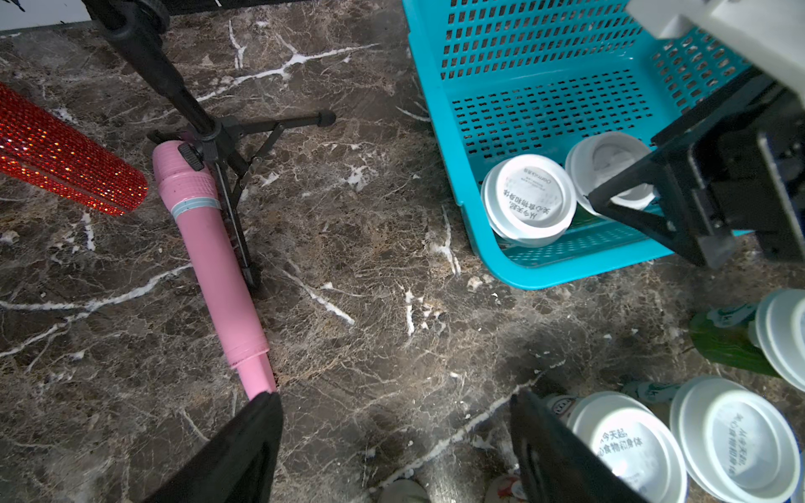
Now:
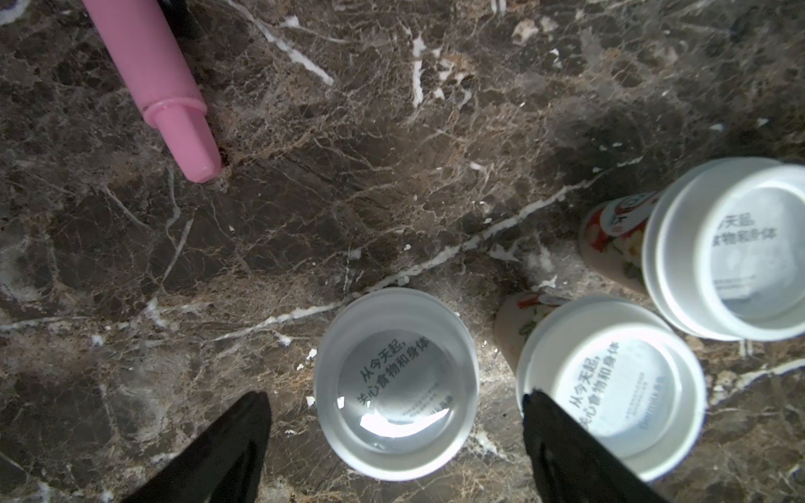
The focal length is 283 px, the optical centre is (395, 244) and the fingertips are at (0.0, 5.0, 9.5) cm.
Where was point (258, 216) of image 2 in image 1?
[297, 425]
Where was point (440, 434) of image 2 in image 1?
out of view
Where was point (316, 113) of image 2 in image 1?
[342, 344]
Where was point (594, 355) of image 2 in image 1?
out of view
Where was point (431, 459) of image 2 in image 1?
out of view
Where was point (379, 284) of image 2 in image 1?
[390, 478]
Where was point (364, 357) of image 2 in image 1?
out of view
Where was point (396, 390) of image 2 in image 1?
out of view
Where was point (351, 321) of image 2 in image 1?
out of view
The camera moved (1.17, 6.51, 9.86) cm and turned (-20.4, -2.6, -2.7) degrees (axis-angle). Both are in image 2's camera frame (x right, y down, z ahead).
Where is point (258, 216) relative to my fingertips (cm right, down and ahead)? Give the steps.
Match in image 1: (297, 425)
Lens distortion: small, but non-square pixels can throw off triangulation
Depth ≈ 18.2 cm
Right of the camera = (x − centre x) × depth / focal length = (258 − 395) × 18.2 / 283 = -8.8 cm
Down from the camera = (y − centre y) × depth / focal length = (216 − 244) × 18.2 / 283 = -1.8 cm
Offset = (right, down, depth) − fingertips = (-8.8, -1.8, 18.2) − (0.0, 5.0, 9.5) = (-8.8, -6.8, 8.7) cm
Is that point where the fingertips would close? no
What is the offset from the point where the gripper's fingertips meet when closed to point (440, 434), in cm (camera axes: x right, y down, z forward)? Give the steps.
Match in image 1: out of view, so can't triangulate
Depth ≈ 11.4 cm
Right of the camera ≈ 1.8 cm
Down from the camera ≈ 7.2 cm
Offset = (right, down, depth) − fingertips = (1.8, 7.2, 11.4) − (0.0, 5.0, 9.5) = (1.8, 2.2, 1.9) cm
Is that point where the fingertips would close? no
